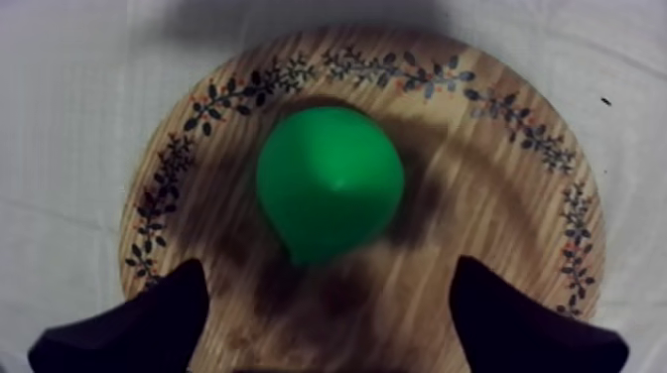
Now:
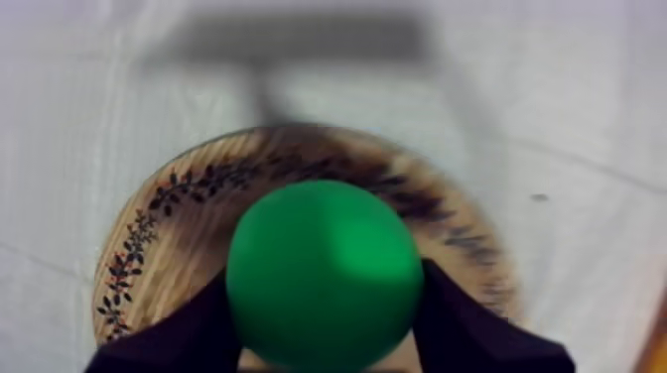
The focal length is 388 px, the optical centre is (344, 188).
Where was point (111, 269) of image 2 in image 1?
[140, 209]
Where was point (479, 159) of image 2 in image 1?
[544, 57]
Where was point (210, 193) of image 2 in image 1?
[258, 103]
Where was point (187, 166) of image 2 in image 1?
[228, 75]
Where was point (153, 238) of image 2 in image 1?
[189, 165]
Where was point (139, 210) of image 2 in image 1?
[172, 134]
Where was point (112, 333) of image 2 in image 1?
[143, 288]
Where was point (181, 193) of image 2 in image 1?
[222, 107]
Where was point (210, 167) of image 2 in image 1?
[256, 73]
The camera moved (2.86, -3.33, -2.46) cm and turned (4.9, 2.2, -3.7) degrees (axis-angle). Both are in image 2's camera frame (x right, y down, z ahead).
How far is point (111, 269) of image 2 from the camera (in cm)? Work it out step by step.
Match in image 1: (140, 209)
Lens distortion: too large to triangulate
Depth ~ 22.2 cm
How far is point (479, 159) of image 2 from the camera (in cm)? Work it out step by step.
Match in image 1: (544, 57)
Lens distortion: too large to triangulate
Depth ~ 22.7 cm
